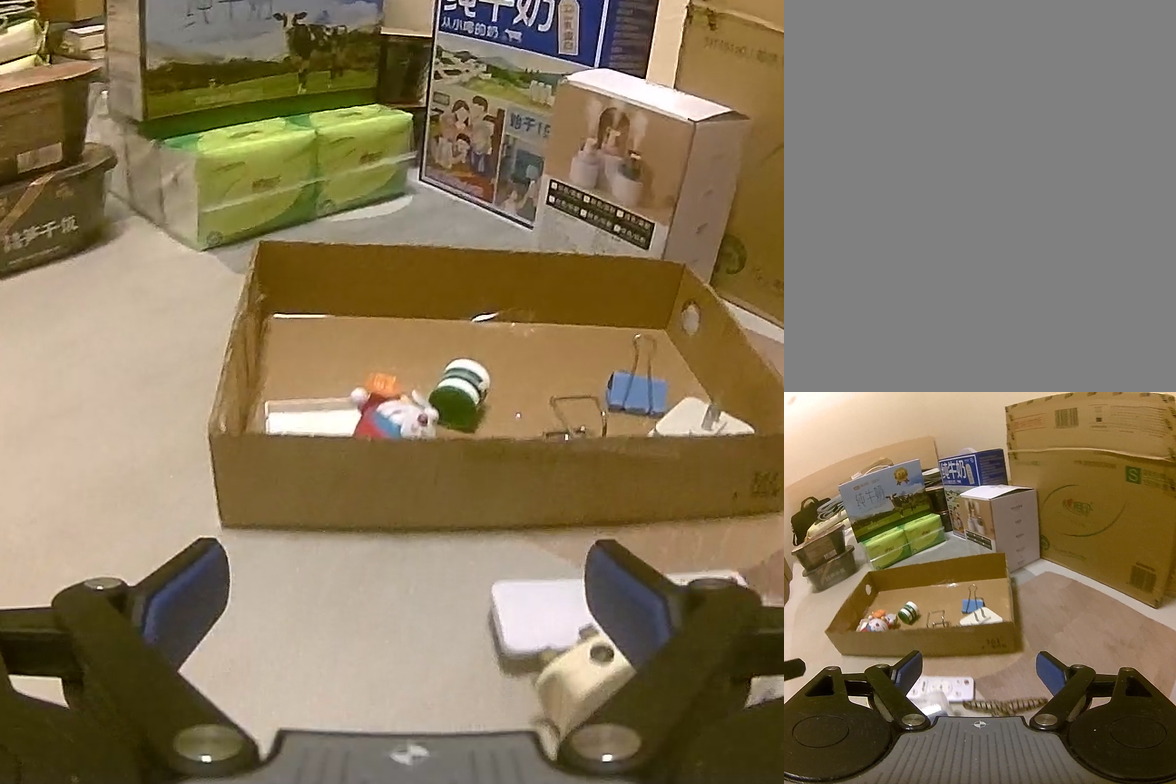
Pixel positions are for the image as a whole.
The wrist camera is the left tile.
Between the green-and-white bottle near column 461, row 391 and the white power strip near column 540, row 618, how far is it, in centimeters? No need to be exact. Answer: I get 15 cm.
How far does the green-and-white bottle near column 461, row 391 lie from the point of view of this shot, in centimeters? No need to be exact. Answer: Around 39 cm.
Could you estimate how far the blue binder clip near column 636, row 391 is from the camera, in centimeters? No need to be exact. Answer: The depth is 43 cm.
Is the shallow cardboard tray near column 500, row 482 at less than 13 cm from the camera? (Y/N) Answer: N.
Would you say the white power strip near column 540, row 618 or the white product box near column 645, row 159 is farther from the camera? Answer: Looks like the white product box.
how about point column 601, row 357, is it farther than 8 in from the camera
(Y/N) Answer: Y.
